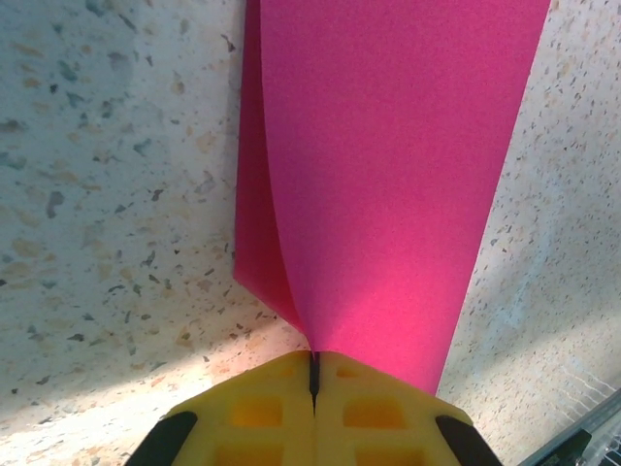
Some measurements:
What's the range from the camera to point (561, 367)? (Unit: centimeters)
Looks like 28.2 centimeters.
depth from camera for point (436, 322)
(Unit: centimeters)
The camera is 14.6 centimeters from point (436, 322).
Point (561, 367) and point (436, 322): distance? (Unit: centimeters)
Estimated: 20.7 centimeters.
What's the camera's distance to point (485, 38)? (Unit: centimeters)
I'd estimate 10.5 centimeters.
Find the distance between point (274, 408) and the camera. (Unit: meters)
I'd estimate 0.069 meters.
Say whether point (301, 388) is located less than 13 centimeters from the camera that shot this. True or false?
true
